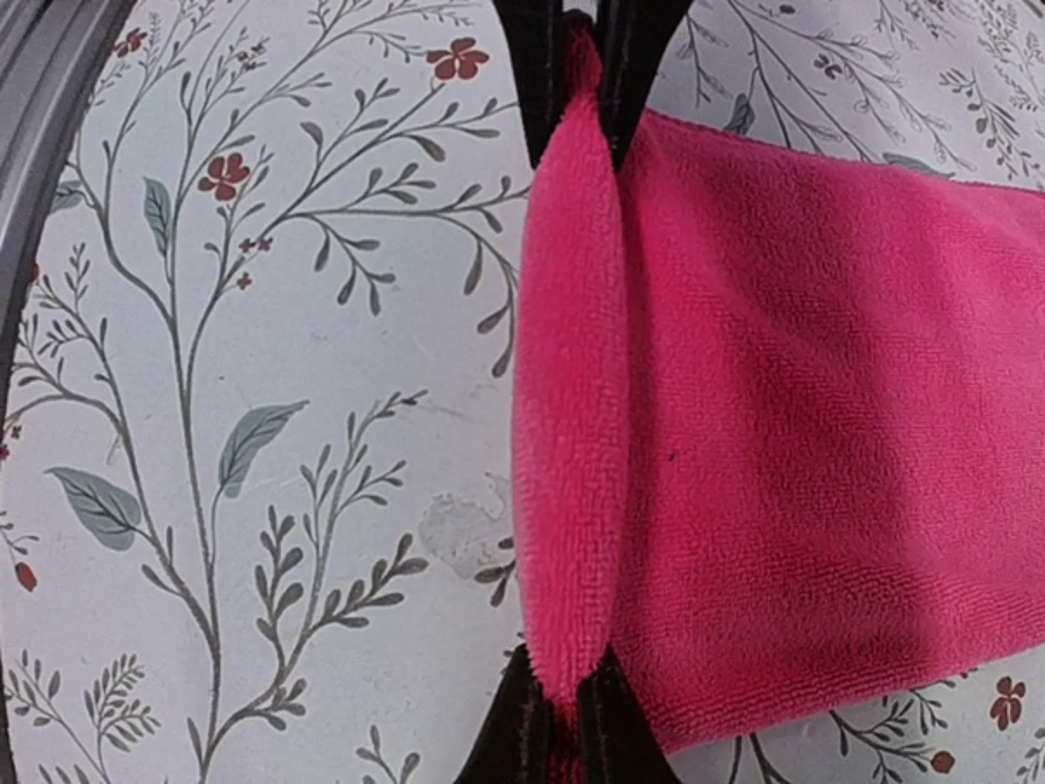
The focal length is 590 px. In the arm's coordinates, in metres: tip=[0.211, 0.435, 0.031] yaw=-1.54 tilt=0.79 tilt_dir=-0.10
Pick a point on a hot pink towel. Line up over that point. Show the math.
Hot pink towel: pixel (810, 472)
Going straight down, the gripper lands at: (565, 665)
Error right in the picture ≈ 0.057 m
Error up in the picture ≈ 0.034 m
Picture right, in the arm's axes = (cos(yaw), sin(yaw)) = (cos(-1.54), sin(-1.54)) = (0.031, -1.000)
Picture up, in the arm's axes = (-sin(yaw), cos(yaw)) = (1.000, 0.031)
Move = error right × picture right + error up × picture up = 0.057 × (0.031, -1.000) + 0.034 × (1.000, 0.031) = (0.036, -0.056) m
Target = tip + move = (0.211, 0.435) + (0.036, -0.056) = (0.247, 0.379) m
Distance to move = √(0.036² + (-0.056)²) = 0.067 m
Lined up before the move (within 0.02 m)? 0.067 ≥ 0.02, so no
